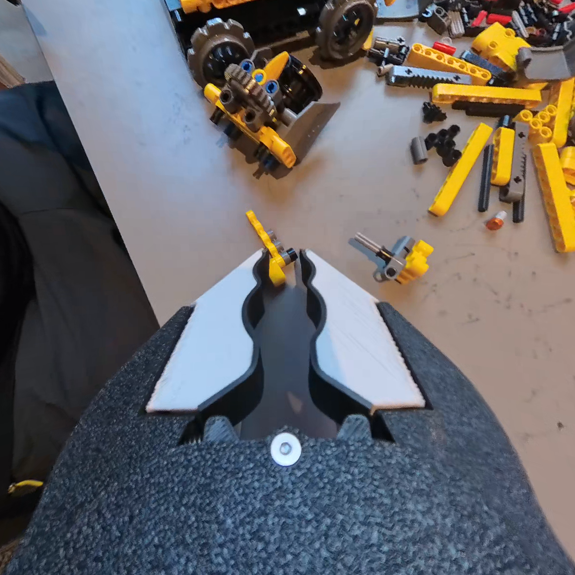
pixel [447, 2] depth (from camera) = 18.0 centimeters
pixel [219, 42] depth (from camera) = 13.8 centimeters
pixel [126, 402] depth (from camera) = 6.5 centimeters
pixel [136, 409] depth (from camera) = 6.3 centimeters
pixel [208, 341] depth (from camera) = 8.1 centimeters
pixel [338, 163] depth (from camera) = 16.8 centimeters
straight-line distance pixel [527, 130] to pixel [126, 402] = 25.1 centimeters
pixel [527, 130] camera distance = 16.5 centimeters
